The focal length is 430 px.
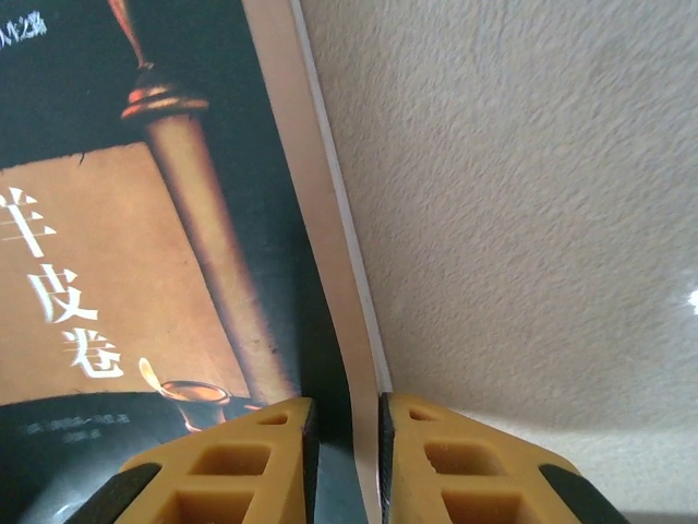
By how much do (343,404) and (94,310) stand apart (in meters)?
0.059

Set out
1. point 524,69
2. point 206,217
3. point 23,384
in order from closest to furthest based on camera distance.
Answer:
1. point 524,69
2. point 206,217
3. point 23,384

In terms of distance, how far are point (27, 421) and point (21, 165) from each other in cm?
7.8

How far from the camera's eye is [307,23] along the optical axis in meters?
0.068

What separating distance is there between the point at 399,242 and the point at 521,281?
0.022 m

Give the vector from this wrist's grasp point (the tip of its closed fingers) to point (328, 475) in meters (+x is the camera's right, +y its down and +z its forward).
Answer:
(-0.005, 0.014, 0.002)

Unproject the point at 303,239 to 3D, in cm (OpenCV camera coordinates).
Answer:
(-0.8, -0.4, 7.7)

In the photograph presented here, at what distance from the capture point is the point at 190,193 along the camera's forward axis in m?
0.079

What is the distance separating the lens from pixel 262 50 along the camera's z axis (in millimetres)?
66

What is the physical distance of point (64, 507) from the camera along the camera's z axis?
5.26 inches

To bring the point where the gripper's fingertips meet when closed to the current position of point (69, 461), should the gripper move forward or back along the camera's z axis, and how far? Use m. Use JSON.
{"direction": "forward", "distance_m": 0.029}

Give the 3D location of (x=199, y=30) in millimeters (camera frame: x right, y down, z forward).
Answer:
(-23, -36, 67)

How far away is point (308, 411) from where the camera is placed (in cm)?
8.2

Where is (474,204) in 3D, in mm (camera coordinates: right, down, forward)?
(21, -9, 71)

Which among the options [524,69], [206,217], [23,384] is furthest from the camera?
[23,384]

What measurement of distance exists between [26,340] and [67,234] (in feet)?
0.123

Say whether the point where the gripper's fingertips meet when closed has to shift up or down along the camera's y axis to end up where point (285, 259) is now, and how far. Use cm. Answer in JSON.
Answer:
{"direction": "up", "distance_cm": 3.4}

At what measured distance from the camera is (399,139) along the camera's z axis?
71 mm

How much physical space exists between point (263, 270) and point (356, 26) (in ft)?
0.146

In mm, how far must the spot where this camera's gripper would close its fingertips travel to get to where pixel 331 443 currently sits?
7

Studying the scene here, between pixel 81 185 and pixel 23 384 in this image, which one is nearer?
pixel 81 185

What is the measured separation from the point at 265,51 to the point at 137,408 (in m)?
0.089

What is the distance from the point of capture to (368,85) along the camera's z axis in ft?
0.226

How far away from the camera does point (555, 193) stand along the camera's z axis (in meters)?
0.066

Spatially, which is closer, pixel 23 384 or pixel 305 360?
pixel 305 360

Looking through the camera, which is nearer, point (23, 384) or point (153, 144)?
point (153, 144)

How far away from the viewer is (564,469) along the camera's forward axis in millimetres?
62
